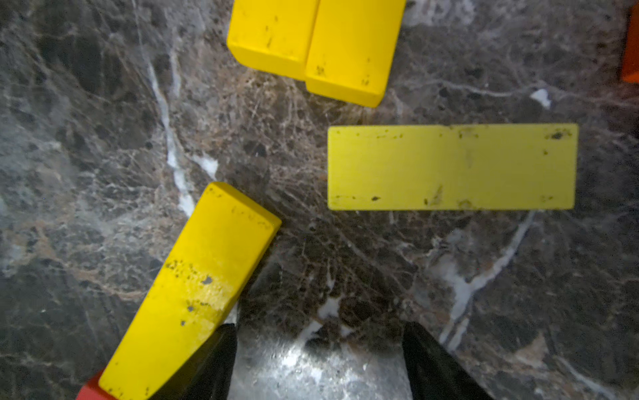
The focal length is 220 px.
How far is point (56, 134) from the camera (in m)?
0.099
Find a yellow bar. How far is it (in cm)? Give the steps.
Location: (356, 32)
Edge pixels: (312, 37), (393, 55)
Size in the image = sqrt((393 - 312)^2 + (55 - 37)^2) = 83 px
Actual size: about 2.9 cm
Distance from the camera = focal length * actual size / size in the image = 220 * 2.9 / 83 = 7.7 cm
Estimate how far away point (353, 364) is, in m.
0.101
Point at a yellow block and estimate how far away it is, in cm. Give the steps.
Location: (460, 167)
Edge pixels: (328, 168), (575, 166)
Size in the image = sqrt((575 - 328)^2 + (168 - 166)^2) = 247 px
Actual size: about 8.9 cm
Distance from the camera = focal length * actual size / size in the image = 220 * 8.9 / 247 = 7.9 cm
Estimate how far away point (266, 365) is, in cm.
10.2
